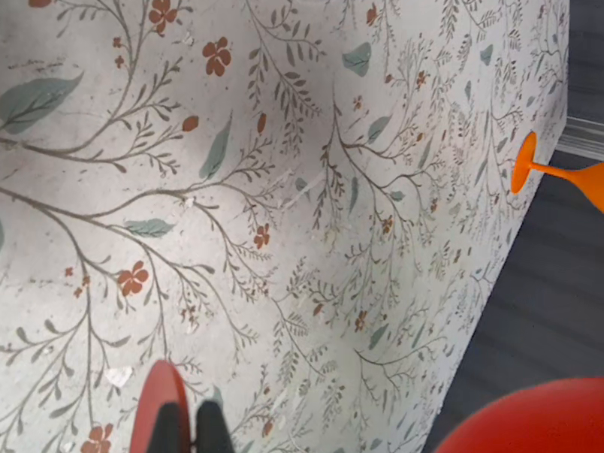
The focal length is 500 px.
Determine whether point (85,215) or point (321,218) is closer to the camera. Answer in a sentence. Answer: Weighing point (85,215) against point (321,218) for camera distance, the nearer is point (85,215).
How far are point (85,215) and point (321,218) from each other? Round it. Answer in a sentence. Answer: As the crow flies, point (85,215) to point (321,218) is 18 cm.
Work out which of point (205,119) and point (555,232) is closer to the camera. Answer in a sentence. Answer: Of point (205,119) and point (555,232), the shallower in depth is point (205,119).
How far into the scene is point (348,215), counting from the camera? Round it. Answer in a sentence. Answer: In this image, the depth of point (348,215) is roughly 36 cm.
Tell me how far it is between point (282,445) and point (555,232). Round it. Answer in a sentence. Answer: The straight-line distance between point (282,445) and point (555,232) is 65 cm.
